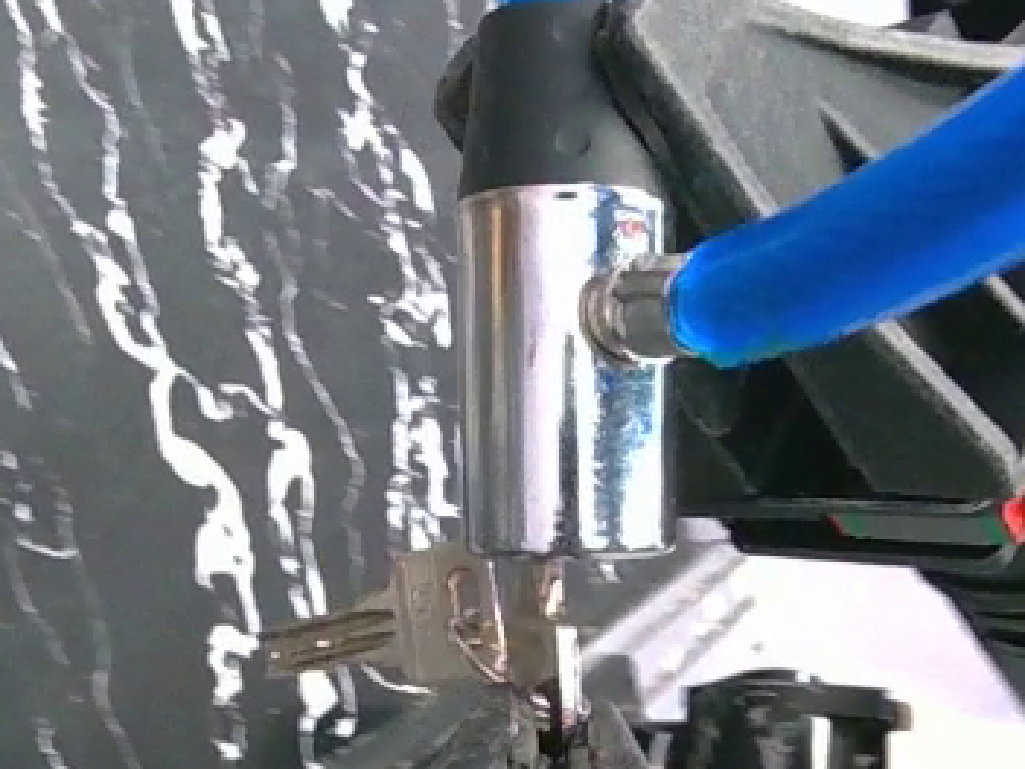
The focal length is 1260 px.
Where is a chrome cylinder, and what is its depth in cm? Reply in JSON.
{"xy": [563, 403], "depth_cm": 13.2}
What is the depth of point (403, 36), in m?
0.50
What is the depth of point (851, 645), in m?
0.77
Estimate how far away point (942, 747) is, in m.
0.48
